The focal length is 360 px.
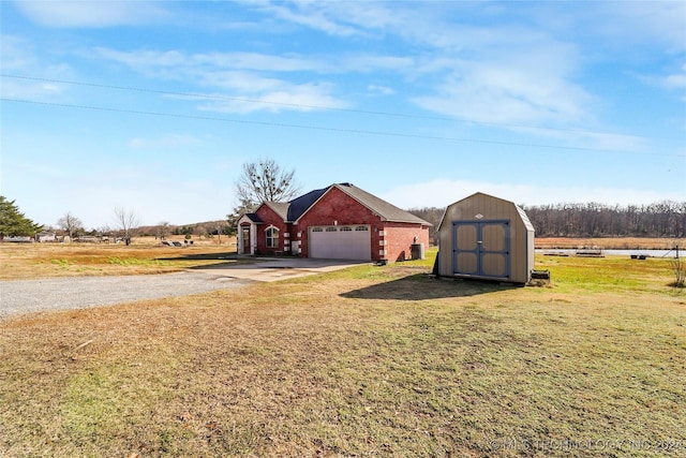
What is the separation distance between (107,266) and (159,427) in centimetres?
1986

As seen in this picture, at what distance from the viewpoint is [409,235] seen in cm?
2448

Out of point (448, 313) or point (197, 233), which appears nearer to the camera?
point (448, 313)

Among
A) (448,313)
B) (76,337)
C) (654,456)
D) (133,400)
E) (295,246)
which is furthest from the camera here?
(295,246)

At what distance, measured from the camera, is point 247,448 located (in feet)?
10.2

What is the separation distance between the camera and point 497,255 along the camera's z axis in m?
12.3

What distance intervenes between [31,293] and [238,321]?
27.0ft

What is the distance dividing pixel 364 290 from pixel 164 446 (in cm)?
872

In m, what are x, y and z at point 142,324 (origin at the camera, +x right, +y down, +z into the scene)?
(-4.02, 1.91, 7.20)

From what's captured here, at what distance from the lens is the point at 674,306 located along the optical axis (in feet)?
28.3

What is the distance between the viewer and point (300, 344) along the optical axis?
229 inches

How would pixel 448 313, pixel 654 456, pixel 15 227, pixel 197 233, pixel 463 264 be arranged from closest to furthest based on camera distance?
pixel 654 456
pixel 448 313
pixel 463 264
pixel 15 227
pixel 197 233

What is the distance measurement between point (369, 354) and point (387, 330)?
4.33ft

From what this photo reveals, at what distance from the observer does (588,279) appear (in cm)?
1360

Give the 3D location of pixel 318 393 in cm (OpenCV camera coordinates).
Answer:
(-28, 187, 411)

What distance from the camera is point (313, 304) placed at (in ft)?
30.3

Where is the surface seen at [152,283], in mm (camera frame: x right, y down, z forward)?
(-7073, 2032, 13367)

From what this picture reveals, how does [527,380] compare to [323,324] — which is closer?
[527,380]

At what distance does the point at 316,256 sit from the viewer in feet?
82.8

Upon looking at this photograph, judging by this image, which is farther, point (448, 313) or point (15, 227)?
point (15, 227)

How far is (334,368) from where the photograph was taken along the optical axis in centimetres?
483

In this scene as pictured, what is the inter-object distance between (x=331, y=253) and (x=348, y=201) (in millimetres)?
3825

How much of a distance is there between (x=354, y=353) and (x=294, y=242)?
23896 mm
